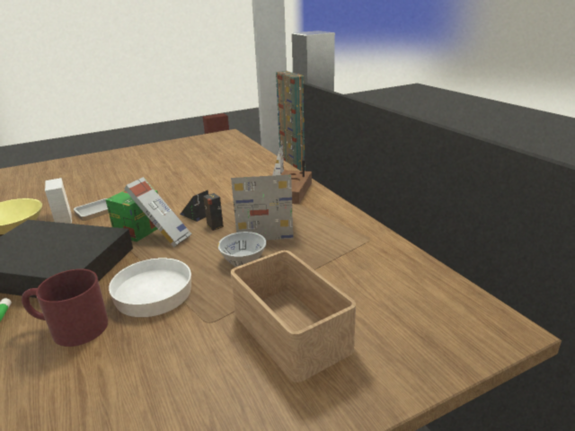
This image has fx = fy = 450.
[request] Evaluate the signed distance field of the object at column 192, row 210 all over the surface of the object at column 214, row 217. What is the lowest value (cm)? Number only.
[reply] 4
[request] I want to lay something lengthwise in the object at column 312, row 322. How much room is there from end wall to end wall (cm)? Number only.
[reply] 17
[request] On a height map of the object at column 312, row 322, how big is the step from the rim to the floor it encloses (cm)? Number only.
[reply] 8
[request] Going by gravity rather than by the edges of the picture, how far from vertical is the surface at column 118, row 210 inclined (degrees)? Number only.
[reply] 0
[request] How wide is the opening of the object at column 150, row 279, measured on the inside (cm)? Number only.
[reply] 13
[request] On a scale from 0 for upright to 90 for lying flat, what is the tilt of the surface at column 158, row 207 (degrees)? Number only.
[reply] 46
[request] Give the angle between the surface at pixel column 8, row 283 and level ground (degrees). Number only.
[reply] 90
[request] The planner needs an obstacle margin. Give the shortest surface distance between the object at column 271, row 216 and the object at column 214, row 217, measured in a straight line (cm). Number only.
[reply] 3
